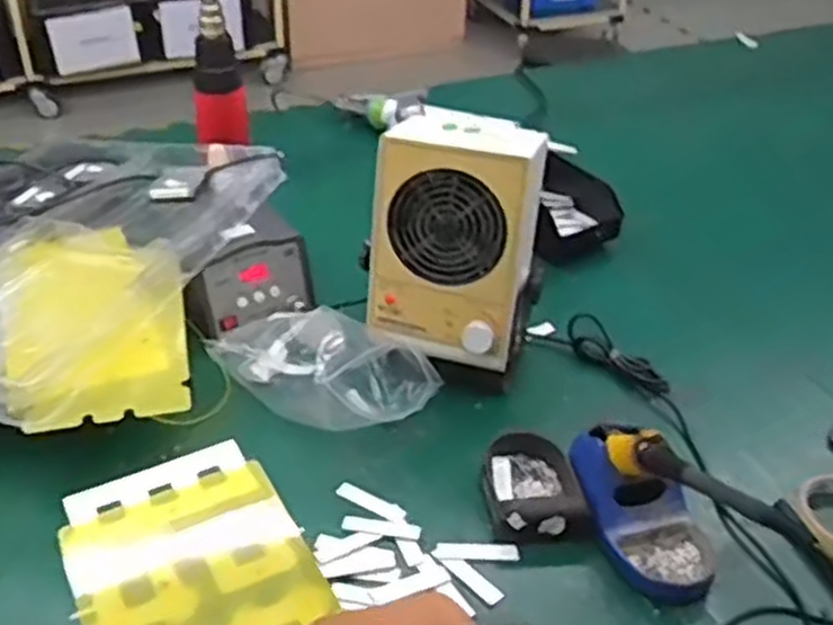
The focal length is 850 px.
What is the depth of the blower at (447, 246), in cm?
83.1
